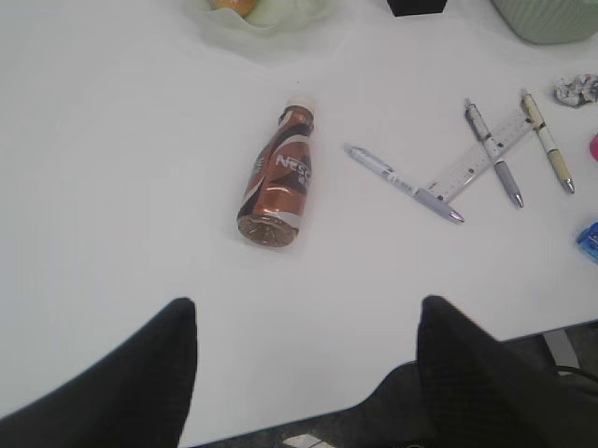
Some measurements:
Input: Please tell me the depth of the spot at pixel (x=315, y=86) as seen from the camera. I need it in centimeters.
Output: It's roughly 54.7 centimeters from the lens.
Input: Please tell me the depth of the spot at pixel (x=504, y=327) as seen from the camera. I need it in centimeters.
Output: It's roughly 43.1 centimeters from the lens.
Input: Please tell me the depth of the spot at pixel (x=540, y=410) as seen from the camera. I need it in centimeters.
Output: It's roughly 7.0 centimeters from the lens.
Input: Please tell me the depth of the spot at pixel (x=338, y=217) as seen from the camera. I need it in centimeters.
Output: It's roughly 46.8 centimeters from the lens.
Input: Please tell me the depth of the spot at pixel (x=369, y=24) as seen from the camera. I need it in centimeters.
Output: It's roughly 60.7 centimeters from the lens.
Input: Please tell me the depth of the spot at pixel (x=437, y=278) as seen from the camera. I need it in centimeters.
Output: It's roughly 44.7 centimeters from the lens.
